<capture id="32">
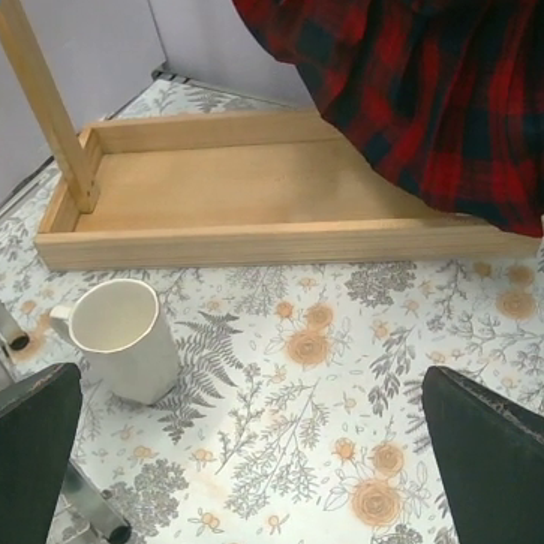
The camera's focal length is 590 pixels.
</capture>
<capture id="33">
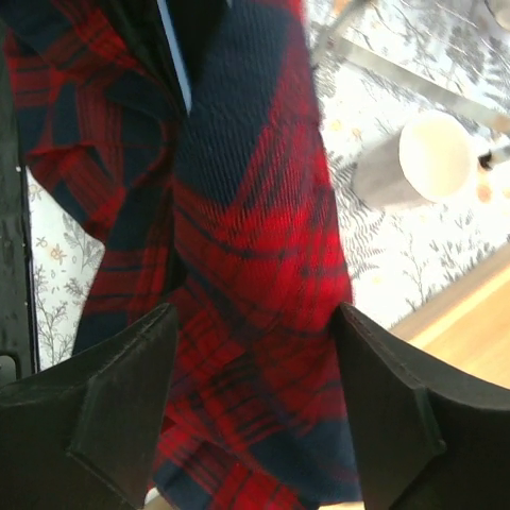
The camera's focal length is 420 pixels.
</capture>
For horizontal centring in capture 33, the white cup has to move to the left.
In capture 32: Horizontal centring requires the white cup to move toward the right.
